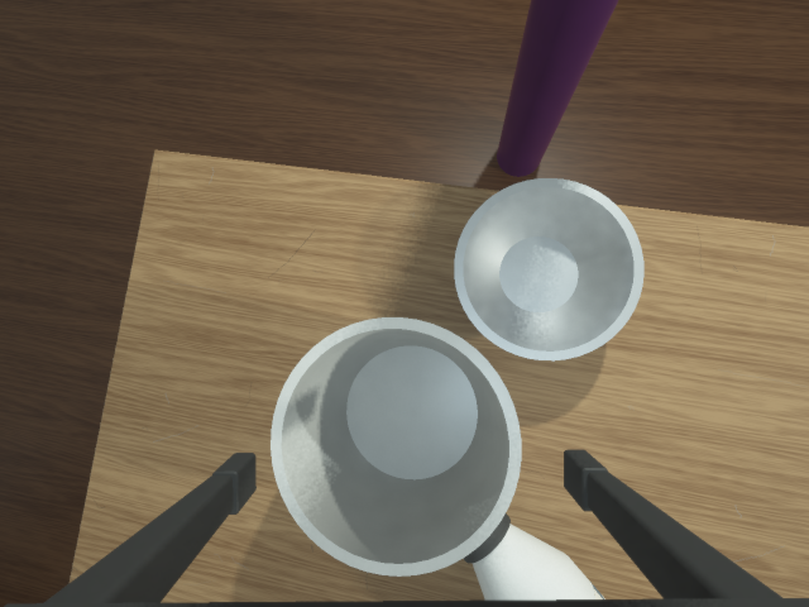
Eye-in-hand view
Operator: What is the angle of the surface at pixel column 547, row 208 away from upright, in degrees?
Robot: 43 deg
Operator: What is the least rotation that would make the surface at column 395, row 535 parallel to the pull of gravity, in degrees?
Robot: 3 deg
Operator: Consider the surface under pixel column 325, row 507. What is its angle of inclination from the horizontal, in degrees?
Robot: 88 deg
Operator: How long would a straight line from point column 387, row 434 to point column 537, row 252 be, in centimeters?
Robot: 13cm
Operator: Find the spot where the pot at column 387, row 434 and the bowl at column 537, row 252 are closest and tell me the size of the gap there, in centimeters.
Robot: 1cm
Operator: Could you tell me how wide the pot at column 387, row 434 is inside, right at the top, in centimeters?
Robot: 9cm
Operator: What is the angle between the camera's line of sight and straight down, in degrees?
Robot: 8 deg
